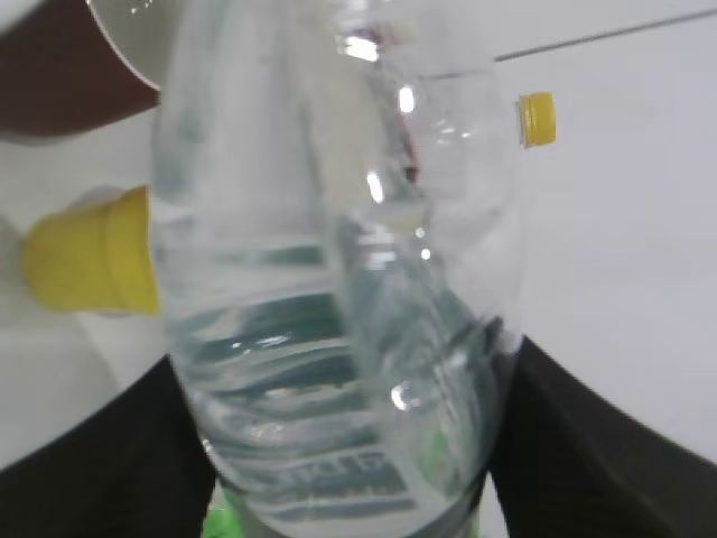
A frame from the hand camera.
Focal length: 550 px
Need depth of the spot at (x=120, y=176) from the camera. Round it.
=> About 30 centimetres
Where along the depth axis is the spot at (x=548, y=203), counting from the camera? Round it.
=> About 45 centimetres
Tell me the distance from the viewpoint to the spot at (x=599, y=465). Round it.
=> About 7 centimetres
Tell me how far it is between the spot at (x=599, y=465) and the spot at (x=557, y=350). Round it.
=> About 42 centimetres
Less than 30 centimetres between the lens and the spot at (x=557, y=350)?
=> No
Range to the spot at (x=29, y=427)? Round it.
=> About 23 centimetres
